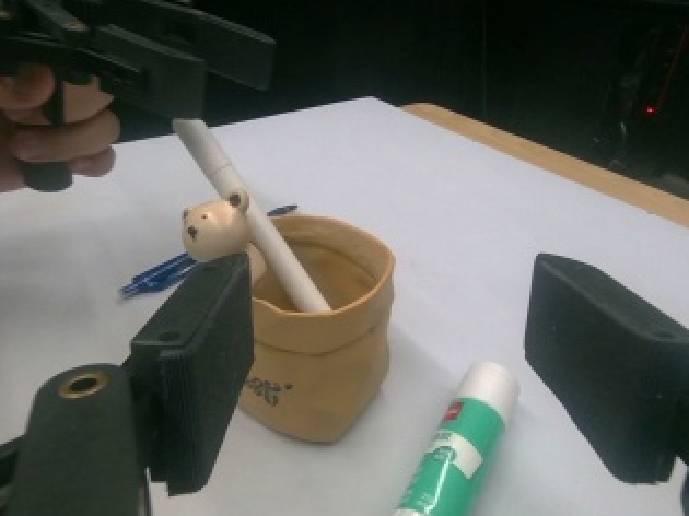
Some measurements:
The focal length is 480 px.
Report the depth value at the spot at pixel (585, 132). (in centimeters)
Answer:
151.3 cm
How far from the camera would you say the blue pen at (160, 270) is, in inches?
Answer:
12.1 in
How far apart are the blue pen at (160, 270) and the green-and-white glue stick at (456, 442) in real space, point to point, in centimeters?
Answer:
21.3 cm
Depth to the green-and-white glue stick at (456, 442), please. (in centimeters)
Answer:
18.6 cm
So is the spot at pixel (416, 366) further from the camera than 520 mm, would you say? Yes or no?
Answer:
no
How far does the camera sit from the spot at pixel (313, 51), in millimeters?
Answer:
1232 mm
